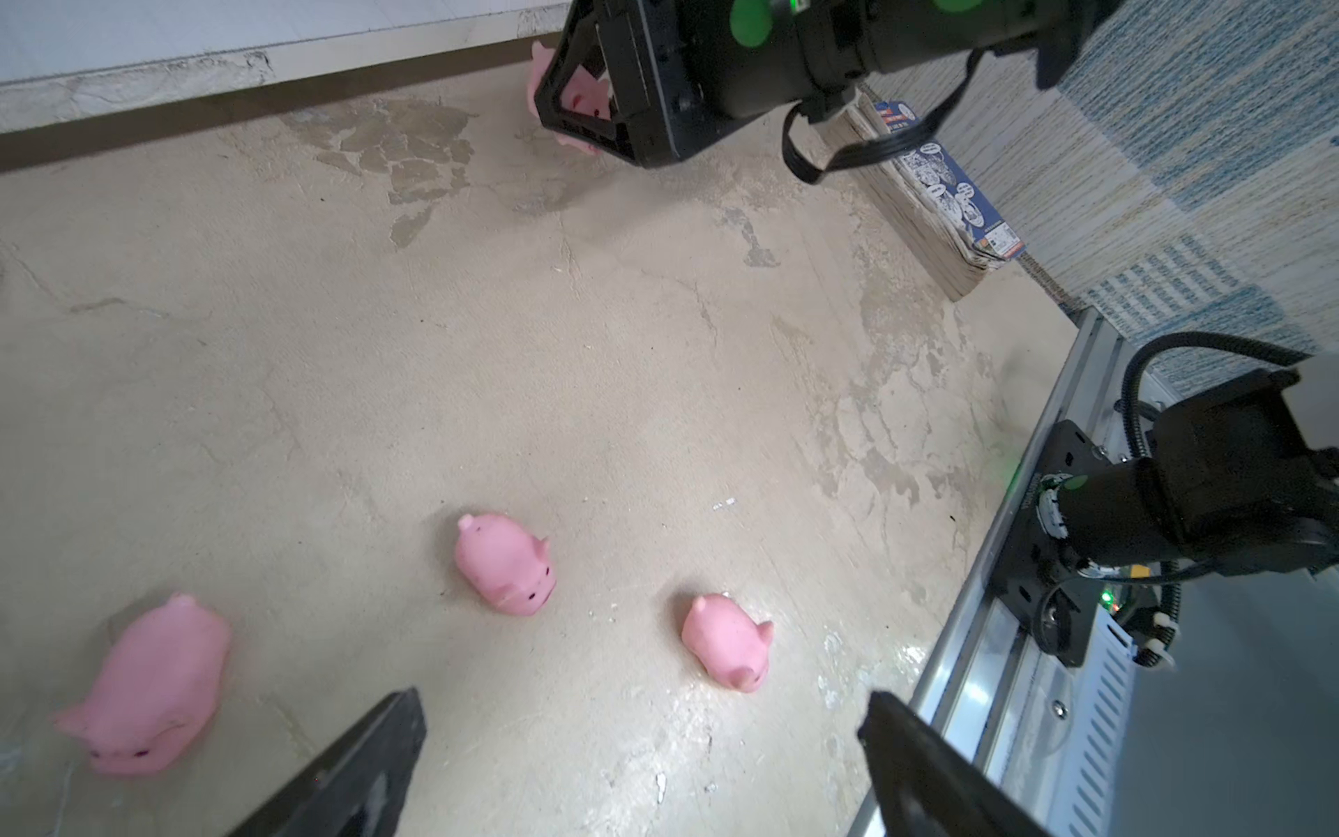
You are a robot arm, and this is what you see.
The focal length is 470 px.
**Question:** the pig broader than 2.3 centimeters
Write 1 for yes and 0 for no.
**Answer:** 1

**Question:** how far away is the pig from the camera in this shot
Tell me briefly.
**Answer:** Depth: 21.6 centimeters.

